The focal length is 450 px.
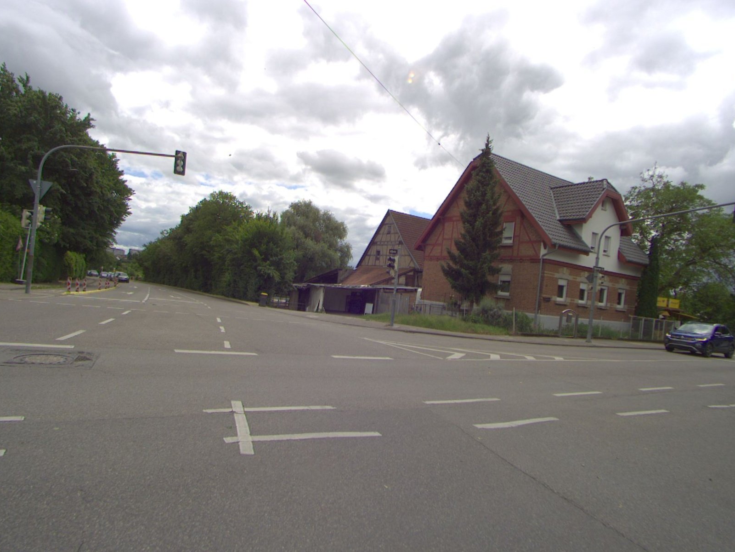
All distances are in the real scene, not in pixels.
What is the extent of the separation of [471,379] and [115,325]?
8.33 m

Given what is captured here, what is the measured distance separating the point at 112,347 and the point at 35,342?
1158 mm

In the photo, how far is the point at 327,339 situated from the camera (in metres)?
13.3

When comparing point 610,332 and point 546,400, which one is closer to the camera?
point 546,400

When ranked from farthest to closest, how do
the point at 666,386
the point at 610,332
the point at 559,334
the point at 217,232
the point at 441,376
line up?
the point at 217,232 → the point at 610,332 → the point at 559,334 → the point at 666,386 → the point at 441,376

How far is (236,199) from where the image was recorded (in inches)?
2256

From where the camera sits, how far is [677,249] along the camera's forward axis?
112 feet

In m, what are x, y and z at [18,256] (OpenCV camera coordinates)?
(-21.22, -1.12, 26.77)

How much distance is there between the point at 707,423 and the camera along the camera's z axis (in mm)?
7541

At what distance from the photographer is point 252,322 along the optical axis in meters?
16.2

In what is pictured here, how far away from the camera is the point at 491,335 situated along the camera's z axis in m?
20.8

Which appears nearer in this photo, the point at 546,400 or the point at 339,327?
the point at 546,400

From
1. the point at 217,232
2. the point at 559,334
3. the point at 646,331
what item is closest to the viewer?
the point at 559,334

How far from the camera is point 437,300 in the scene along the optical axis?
105 feet

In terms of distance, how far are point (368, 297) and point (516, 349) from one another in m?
26.5

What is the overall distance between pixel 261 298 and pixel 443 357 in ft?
87.7

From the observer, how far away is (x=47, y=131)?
1283 inches

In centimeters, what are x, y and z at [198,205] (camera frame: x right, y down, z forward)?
(-2136, -855, 5681)

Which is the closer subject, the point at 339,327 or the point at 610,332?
the point at 339,327

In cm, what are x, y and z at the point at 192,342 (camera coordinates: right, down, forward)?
(-365, 133, 929)

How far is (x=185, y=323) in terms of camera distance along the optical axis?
1320 cm

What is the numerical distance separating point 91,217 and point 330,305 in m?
21.6

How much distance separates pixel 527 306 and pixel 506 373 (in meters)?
17.0
